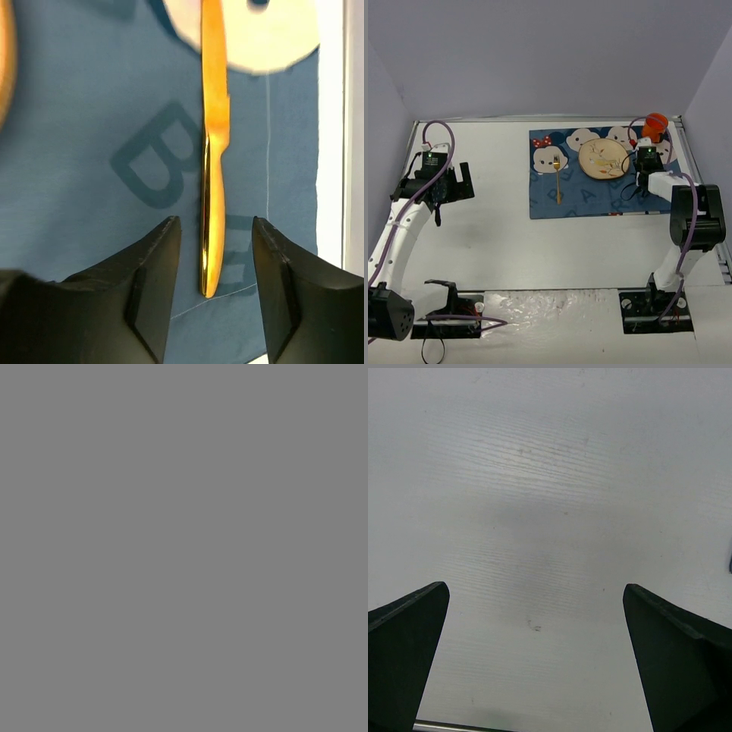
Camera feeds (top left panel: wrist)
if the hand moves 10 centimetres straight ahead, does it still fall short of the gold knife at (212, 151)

Nope.

